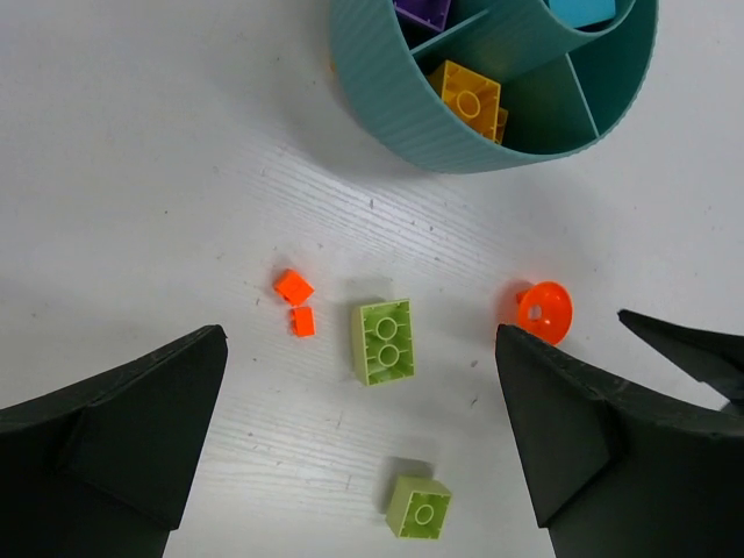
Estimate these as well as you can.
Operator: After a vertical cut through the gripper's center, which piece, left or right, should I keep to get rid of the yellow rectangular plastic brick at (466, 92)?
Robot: Left
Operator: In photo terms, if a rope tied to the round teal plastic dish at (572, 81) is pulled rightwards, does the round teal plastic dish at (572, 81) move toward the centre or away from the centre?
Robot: Away from the centre
